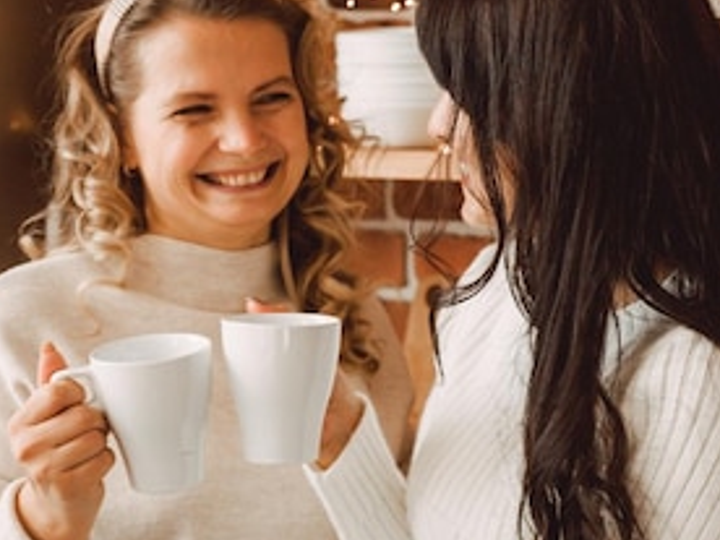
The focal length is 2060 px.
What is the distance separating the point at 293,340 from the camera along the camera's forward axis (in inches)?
57.2

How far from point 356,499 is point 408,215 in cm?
94

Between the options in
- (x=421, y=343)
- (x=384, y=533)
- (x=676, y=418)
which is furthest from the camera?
(x=421, y=343)

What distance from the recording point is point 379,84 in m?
2.25

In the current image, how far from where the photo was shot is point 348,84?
2.28 m

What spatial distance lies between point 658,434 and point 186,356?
33 cm

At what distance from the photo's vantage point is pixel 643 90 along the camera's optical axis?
1.43m

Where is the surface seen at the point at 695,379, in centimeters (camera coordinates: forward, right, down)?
(141, 23, 8)

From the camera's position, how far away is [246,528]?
1750mm

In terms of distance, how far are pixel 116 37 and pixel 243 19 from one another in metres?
0.11

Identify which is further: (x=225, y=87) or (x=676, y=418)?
(x=225, y=87)

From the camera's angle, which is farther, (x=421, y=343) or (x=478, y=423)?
(x=421, y=343)

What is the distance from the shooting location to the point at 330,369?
4.88ft

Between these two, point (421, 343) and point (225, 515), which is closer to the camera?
point (225, 515)

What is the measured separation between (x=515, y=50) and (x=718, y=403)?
28 cm

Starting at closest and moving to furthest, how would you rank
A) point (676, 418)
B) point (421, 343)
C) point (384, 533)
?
point (676, 418)
point (384, 533)
point (421, 343)

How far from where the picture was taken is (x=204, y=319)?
182 centimetres

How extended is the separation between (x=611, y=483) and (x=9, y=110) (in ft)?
4.14

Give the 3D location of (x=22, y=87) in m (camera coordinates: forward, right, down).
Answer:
(2.49, -0.40, -0.22)

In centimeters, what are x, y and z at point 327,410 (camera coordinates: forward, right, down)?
(164, -3, 11)

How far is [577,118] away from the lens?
1424 mm

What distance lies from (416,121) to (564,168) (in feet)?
2.74

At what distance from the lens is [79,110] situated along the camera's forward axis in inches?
73.2
